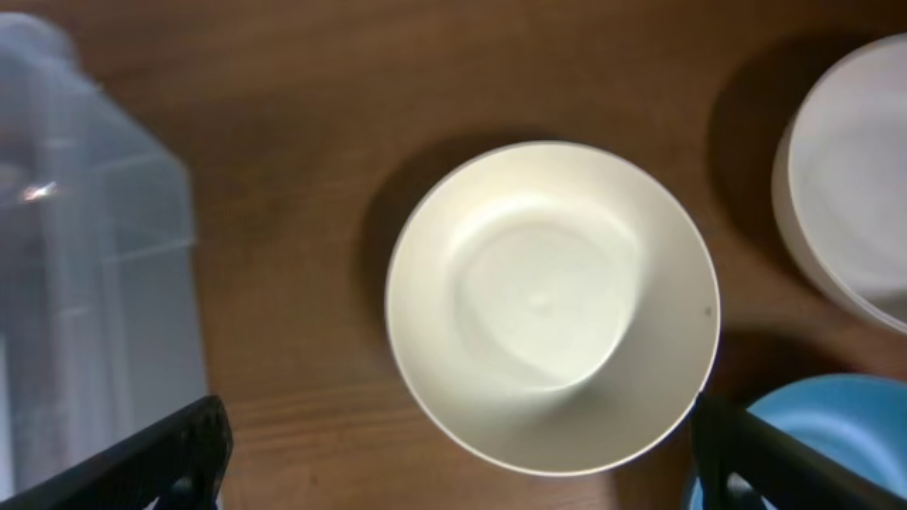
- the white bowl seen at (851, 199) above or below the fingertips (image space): Above
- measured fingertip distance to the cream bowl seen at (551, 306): 24 cm
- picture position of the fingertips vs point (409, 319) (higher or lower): Lower
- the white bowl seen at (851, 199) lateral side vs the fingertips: Right
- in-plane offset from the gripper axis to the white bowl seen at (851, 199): Right 29 cm, down 3 cm
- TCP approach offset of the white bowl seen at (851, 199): 25 cm
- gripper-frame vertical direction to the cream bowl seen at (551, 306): Down
